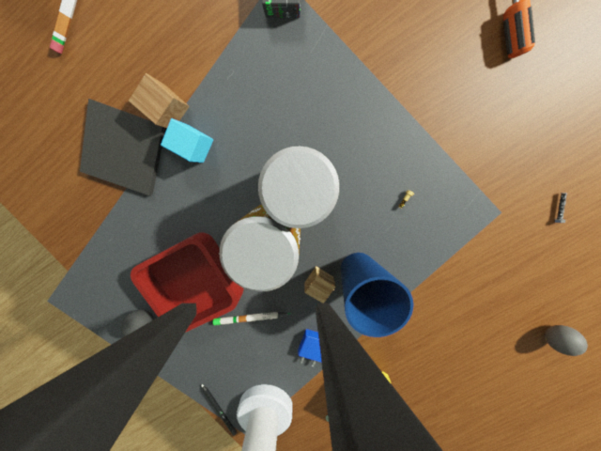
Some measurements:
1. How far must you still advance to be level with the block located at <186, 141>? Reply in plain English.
15.5 cm forward.
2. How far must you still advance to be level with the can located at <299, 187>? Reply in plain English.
7.1 cm forward.
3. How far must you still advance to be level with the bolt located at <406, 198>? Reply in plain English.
18.2 cm forward.
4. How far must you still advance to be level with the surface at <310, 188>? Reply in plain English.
7.1 cm forward.
